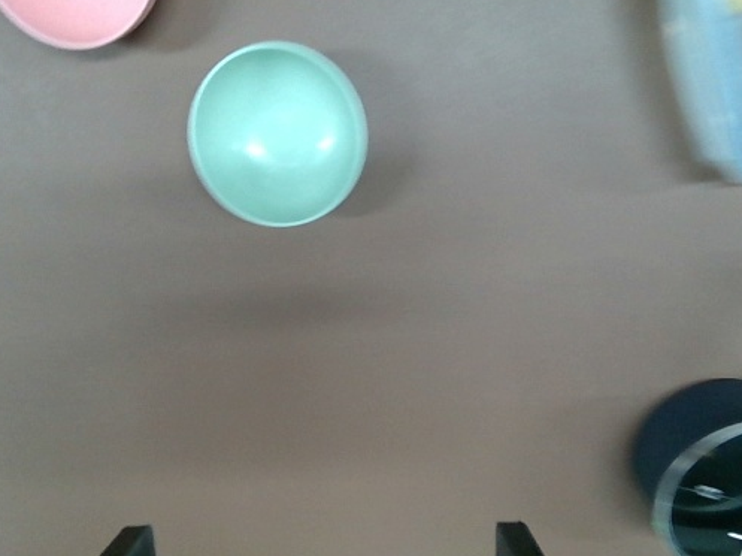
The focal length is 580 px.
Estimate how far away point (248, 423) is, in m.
0.60
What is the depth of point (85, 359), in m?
0.59
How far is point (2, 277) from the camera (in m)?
0.56
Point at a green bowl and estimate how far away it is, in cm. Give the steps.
Location: (278, 117)
Edge pixels: (277, 42), (277, 226)
Size in pixels = 226 − 42 = 184 px
Real size ≈ 13.7 cm
Depth = focal length × real size / size in pixels = 580 × 13.7 / 184 = 43.2 cm
